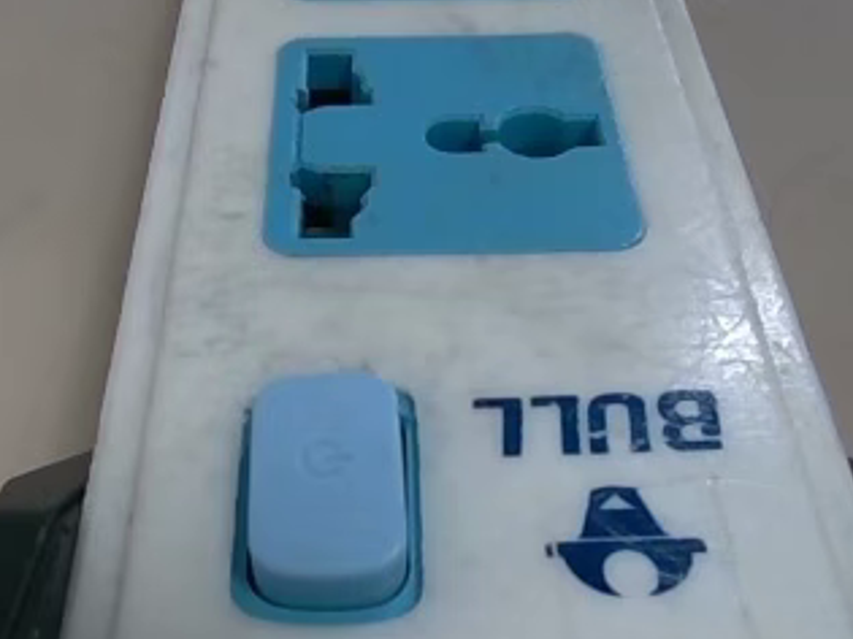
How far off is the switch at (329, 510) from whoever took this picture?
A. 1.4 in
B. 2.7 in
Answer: B
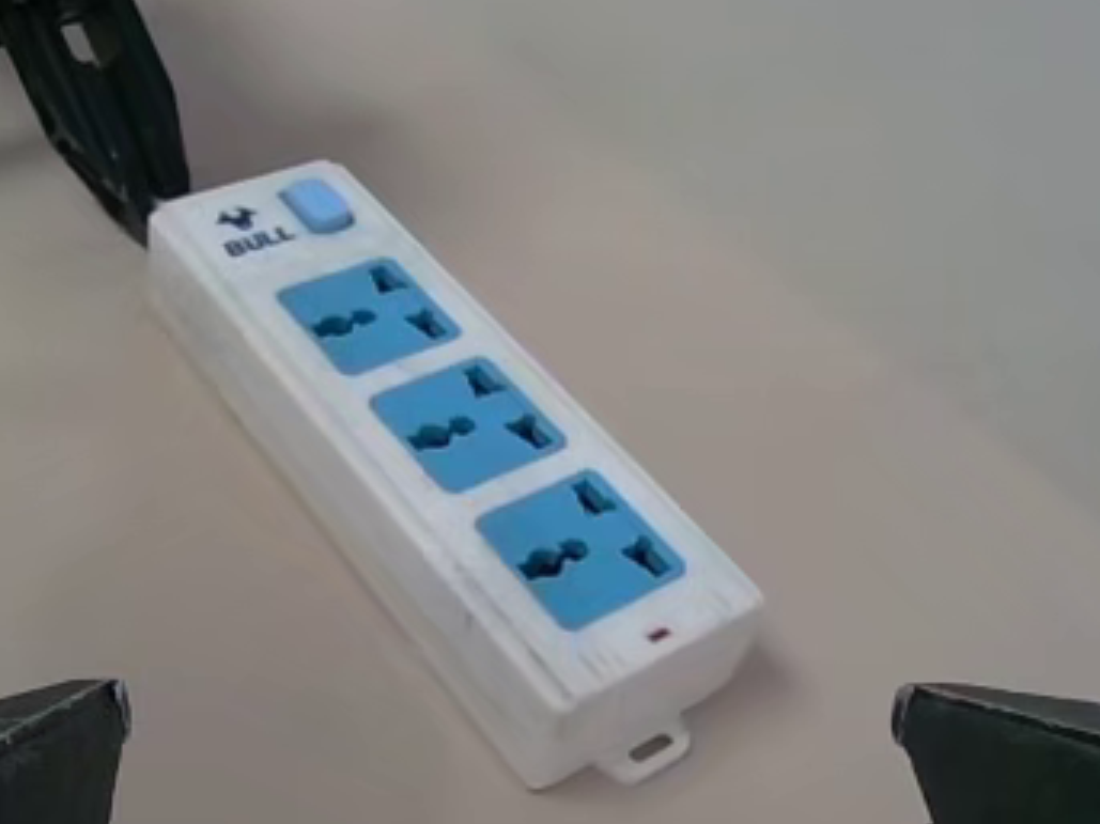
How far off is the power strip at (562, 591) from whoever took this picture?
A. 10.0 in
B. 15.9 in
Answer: A
